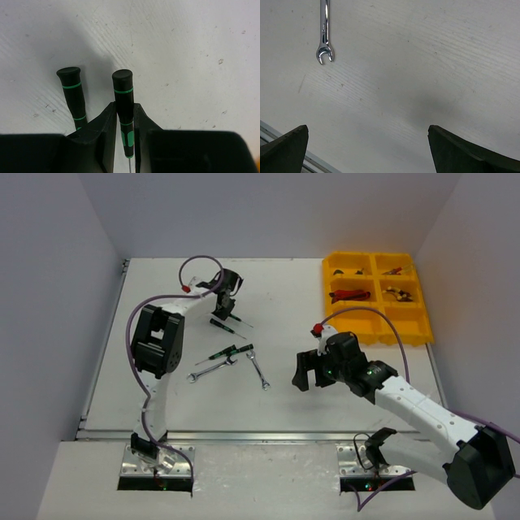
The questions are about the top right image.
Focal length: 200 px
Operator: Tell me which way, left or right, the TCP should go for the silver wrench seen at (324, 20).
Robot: Left
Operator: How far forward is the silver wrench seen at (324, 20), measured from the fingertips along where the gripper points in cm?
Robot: 16.7 cm
